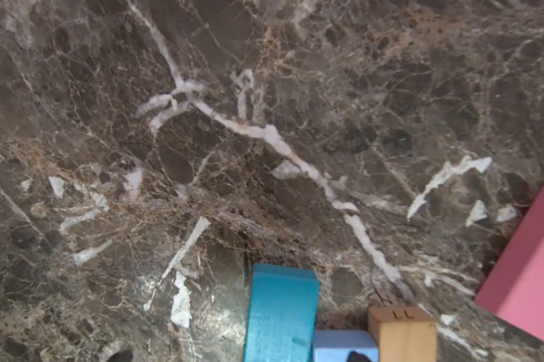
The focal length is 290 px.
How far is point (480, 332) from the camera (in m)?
0.138
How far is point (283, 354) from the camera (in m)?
0.132
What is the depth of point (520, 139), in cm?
12.7
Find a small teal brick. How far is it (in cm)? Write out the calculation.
Pixel: (285, 288)
Edges: (246, 332), (311, 340)
Size in pixels = sqrt((311 - 246)^2 + (340 - 332)^2) = 65 px
Physical size ≈ 2.9 cm
Depth = focal length * physical size / size in pixels = 290 * 2.9 / 65 = 12.9 cm
